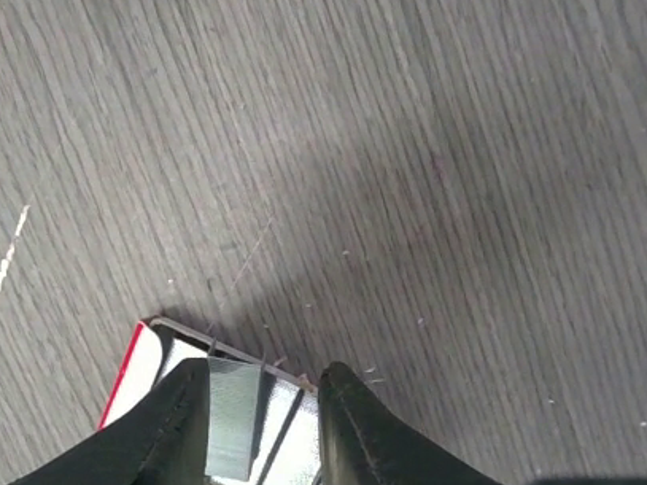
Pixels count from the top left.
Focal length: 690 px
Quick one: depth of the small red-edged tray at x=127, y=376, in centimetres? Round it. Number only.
16
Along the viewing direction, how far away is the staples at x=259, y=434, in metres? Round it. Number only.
0.16
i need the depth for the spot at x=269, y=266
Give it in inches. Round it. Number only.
6
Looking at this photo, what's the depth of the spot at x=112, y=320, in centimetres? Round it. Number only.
17
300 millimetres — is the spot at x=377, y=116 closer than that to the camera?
yes
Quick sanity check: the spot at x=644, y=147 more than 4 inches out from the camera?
yes
